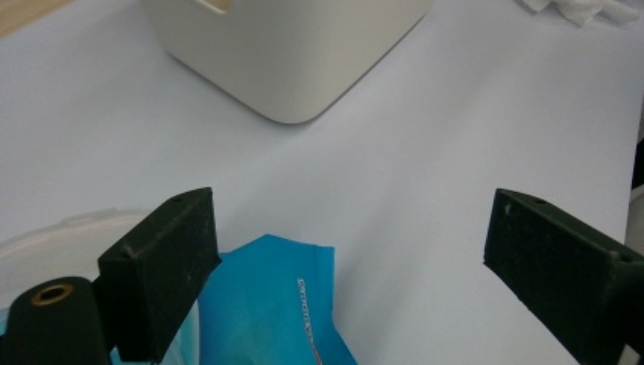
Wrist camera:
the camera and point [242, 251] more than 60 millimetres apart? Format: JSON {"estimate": true}
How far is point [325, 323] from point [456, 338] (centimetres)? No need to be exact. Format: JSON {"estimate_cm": 8}
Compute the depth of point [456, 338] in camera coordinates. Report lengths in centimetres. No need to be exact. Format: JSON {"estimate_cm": 19}
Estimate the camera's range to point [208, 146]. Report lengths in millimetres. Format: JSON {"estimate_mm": 242}
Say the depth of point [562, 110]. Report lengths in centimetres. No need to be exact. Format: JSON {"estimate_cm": 29}
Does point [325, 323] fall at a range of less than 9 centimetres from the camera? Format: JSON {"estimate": false}
